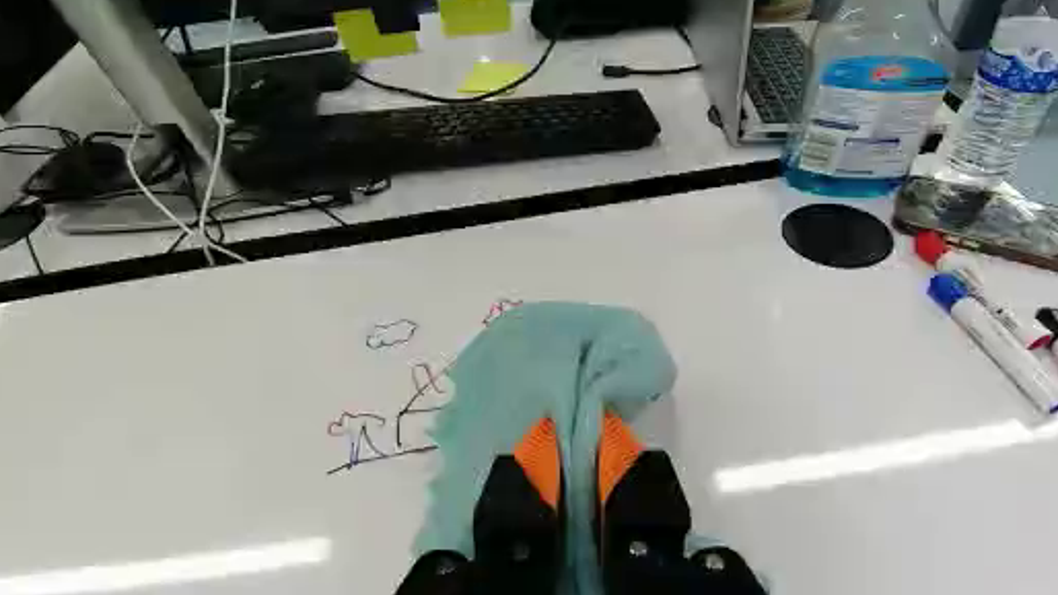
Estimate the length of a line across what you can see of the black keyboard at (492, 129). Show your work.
Real size ≈ 44.3 cm
Opposite edges: (229, 169), (648, 107)
Size in the image = sqrt((648 - 229)^2 + (169 - 107)^2) = 424 px
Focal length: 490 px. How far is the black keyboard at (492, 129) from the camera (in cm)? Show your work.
Distance from the camera = focal length * real size / size in the image = 490 * 44.3 / 424 = 51.2 cm
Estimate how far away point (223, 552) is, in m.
0.285
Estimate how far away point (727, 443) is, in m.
0.310
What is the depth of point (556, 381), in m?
0.198
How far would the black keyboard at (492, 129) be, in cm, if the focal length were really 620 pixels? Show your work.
Distance from the camera = focal length * real size / size in the image = 620 * 44.3 / 424 = 64.8 cm
